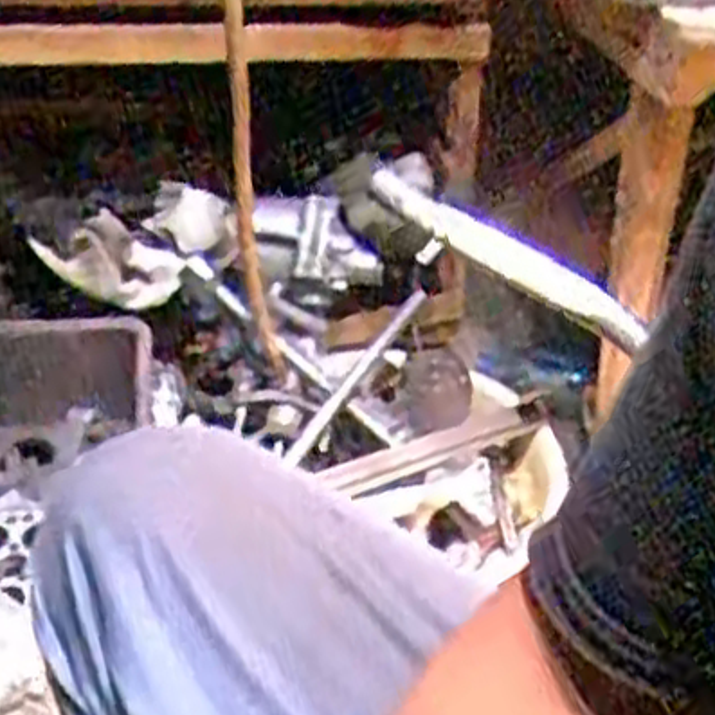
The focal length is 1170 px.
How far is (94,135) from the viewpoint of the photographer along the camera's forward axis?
3.655 feet

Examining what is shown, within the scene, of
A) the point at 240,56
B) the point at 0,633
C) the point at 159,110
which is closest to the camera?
the point at 0,633

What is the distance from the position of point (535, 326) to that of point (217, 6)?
0.48 metres

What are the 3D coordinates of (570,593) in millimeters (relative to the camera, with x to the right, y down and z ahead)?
(65, 72, 359)

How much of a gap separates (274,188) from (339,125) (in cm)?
8.8

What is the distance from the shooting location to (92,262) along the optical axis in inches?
43.19

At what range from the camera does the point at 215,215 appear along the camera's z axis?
49.67 inches

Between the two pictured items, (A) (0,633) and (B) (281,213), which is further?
(B) (281,213)

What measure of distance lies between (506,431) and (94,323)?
40.8 centimetres

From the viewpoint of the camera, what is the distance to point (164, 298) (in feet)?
3.72

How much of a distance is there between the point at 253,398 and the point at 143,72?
1.041 ft

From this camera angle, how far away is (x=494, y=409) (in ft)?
3.85

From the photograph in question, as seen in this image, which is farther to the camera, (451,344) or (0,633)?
(451,344)

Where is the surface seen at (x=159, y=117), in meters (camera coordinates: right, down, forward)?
(-0.195, -0.237, 1.155)

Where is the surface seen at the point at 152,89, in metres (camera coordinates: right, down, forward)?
(-0.194, -0.255, 1.107)

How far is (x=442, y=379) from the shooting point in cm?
121.6

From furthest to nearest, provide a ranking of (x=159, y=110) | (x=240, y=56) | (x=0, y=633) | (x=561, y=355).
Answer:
1. (x=561, y=355)
2. (x=159, y=110)
3. (x=240, y=56)
4. (x=0, y=633)

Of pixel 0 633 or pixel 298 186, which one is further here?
pixel 298 186

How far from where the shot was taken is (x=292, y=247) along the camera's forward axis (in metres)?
1.16

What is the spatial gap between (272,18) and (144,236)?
0.877ft

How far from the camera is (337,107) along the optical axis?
3.673ft

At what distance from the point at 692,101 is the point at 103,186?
1.869 ft

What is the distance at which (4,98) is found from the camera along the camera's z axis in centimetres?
102.0
